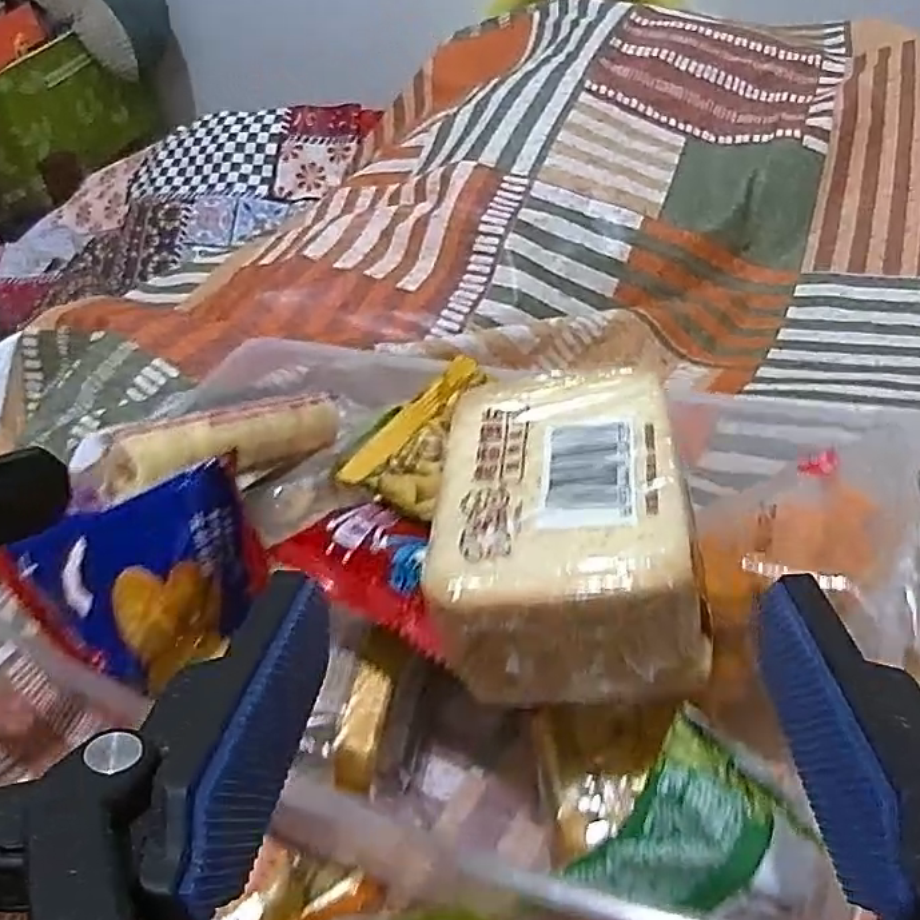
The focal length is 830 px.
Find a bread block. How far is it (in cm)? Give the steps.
Position in the image: (558, 578)
Edges: (425, 563), (691, 525)
Span in pixels = √((691 - 425)² + (563 - 525)²) = 269 px
Physical span ≈ 5.5 cm
Depth = focal length · physical span / span in pixels = 830 · 5.5 / 269 = 17.0 cm
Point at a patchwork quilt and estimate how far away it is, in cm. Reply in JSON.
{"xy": [847, 211], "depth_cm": 54.8}
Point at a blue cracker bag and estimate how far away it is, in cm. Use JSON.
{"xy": [143, 585], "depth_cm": 19.4}
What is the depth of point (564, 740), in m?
0.201
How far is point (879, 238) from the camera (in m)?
0.526
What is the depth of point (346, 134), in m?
0.977
